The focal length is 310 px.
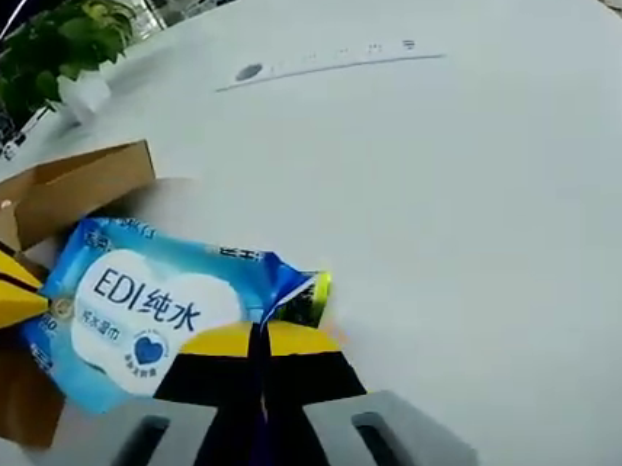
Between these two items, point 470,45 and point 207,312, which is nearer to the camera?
point 207,312

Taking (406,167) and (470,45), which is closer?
(406,167)

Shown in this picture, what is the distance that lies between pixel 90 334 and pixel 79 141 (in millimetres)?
520

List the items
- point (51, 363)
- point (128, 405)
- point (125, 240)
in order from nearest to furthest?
point (128, 405)
point (51, 363)
point (125, 240)

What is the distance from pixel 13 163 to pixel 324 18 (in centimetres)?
105.8

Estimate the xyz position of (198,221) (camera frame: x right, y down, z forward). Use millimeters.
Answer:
(-89, -8, 233)

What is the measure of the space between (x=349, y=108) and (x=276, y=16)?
0.39 m

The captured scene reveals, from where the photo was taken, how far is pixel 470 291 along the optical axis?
0.490ft

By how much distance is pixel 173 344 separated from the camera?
0.410 feet

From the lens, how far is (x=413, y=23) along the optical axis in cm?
32.1

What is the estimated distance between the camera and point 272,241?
204mm

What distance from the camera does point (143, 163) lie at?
24.8 cm

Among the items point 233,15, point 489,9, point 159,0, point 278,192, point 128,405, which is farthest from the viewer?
point 159,0

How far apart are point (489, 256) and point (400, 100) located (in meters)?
0.16

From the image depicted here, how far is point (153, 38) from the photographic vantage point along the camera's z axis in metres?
0.80

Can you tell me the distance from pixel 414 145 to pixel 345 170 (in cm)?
5.7

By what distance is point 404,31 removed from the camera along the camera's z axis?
31.6 centimetres

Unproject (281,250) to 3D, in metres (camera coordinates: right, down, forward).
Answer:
(-0.019, 0.011, 0.198)

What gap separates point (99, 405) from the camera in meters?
0.11

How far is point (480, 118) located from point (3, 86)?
0.80m

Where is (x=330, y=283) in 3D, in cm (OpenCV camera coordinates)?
(1.2, 2.9, 17.6)

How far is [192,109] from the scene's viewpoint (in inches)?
13.78

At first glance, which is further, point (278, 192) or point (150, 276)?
point (278, 192)
